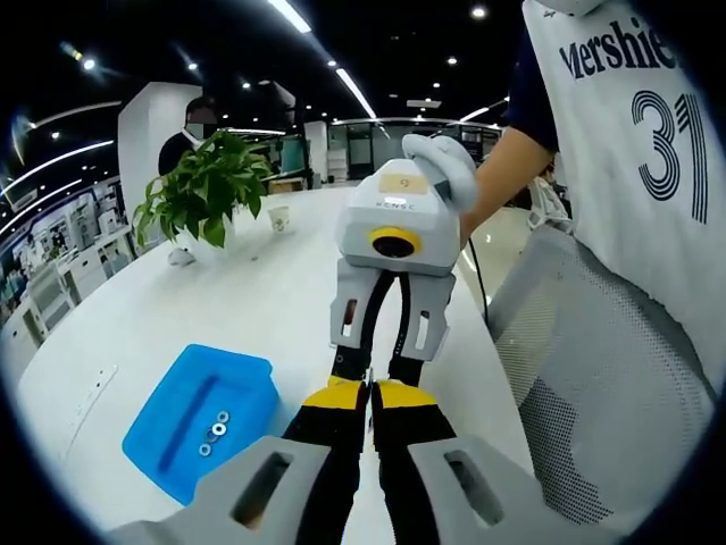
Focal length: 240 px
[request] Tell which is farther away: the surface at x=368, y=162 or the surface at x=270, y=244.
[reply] The surface at x=368, y=162 is the farther one.
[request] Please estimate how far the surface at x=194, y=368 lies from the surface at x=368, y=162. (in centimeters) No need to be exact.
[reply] ~605 cm
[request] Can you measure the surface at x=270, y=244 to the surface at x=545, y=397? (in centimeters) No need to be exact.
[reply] That's roughly 70 cm.
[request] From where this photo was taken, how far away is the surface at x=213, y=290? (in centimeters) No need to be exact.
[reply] Roughly 44 cm from the viewpoint.
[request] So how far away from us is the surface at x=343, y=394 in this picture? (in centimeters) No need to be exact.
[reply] Estimated at 10 cm.
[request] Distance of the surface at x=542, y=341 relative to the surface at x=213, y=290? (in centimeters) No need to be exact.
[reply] Straight line: 58 cm.
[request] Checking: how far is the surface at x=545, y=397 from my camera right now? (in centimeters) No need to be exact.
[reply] Maybe 18 cm.
